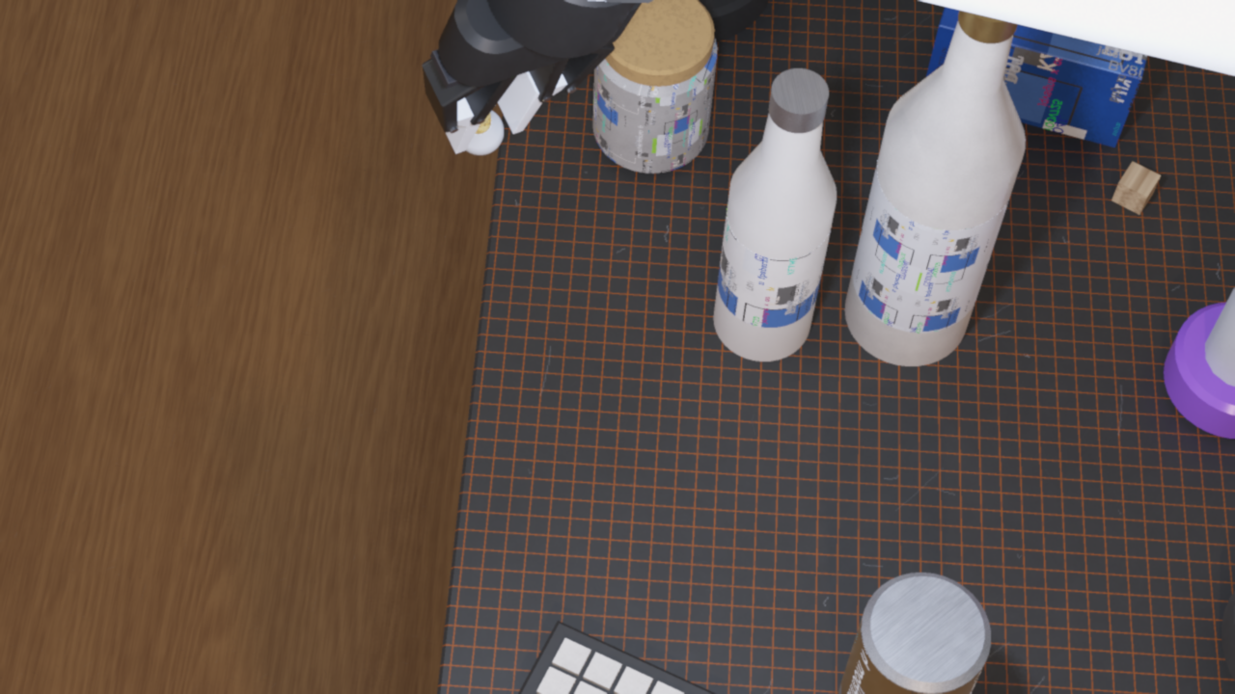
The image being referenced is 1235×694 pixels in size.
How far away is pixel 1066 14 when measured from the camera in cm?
81.0

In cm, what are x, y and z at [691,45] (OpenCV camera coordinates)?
(4.5, -18.2, 128.3)

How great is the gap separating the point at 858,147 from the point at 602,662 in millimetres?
401

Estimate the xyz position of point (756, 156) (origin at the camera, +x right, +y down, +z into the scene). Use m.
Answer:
(0.076, -0.104, 1.161)

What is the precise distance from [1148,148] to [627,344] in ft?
1.223

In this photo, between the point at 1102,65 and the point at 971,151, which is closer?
the point at 971,151

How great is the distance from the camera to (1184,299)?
1.326m

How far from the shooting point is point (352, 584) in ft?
7.279

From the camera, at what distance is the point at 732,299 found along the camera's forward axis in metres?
1.252

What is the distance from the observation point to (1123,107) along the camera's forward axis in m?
1.347

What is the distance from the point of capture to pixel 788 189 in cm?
115.5

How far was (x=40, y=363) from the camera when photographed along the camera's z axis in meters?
2.342

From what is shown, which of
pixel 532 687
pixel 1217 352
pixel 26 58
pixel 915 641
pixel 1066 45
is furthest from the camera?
pixel 26 58

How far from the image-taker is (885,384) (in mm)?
1289

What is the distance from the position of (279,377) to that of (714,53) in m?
1.145

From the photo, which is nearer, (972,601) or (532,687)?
(972,601)

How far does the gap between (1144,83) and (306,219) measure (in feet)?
4.123

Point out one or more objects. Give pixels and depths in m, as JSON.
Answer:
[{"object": "bottle", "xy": [937, 200], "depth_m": 1.145}, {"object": "cube", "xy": [1136, 188], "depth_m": 1.343}]
